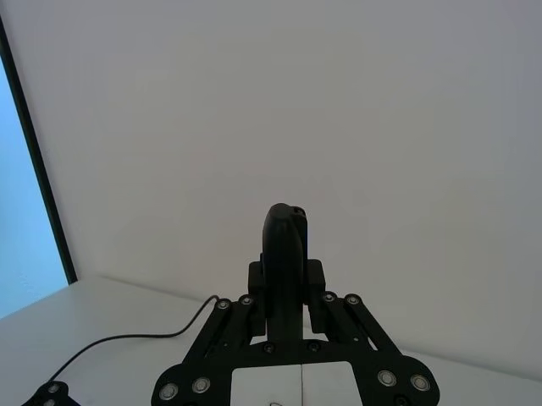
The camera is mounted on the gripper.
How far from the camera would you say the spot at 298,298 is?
15.4 centimetres
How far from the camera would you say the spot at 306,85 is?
45.0 centimetres
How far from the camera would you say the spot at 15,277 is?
100.2 centimetres
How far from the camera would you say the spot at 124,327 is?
59.4 centimetres
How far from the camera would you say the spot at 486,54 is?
35.6 centimetres
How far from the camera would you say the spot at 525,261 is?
40.1 centimetres
